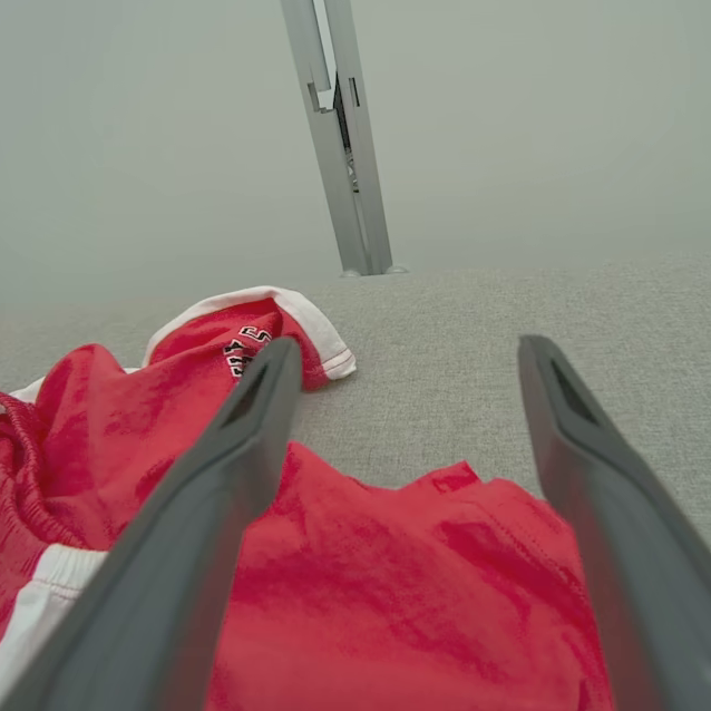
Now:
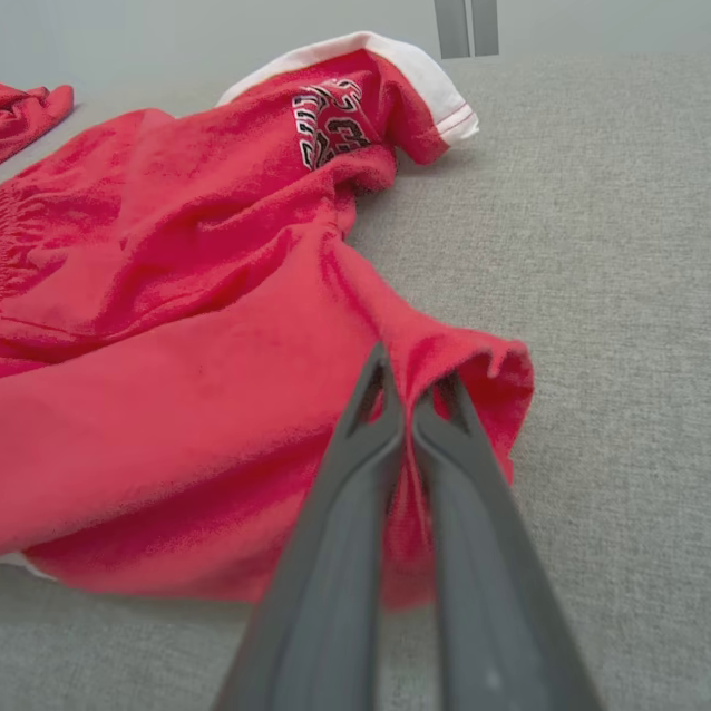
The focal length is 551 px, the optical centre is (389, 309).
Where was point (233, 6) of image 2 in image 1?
[143, 215]
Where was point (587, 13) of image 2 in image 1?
[461, 220]
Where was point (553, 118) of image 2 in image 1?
[422, 358]
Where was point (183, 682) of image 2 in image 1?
out of view
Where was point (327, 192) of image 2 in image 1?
hidden
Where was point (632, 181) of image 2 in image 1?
[487, 426]
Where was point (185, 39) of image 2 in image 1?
[95, 243]
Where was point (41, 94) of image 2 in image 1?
out of view
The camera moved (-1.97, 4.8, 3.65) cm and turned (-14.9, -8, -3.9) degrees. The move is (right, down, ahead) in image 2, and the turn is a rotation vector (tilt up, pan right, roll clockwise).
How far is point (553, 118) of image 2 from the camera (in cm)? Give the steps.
Same point in image 1: (422, 358)
Lens distortion: small
Corrected for the turn = (422, 358) rotated by (14.9, 8, 3.9) degrees = (503, 218)
Shift in y = 218 - 118 = 100 px
Pixels from centre = 218 - 309 = -91 px
Depth = (focal length * move down - pixels from centre * move ahead) / shift = (551 * 4.8 - (-91) * 3.65) / 100 = (2644.8 - (-332.15)) / 100 = 2976.95 / 100 = 29.8 cm
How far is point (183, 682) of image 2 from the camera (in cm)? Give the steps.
Same point in image 1: out of view, so can't triangulate
Depth: about 15.0 cm
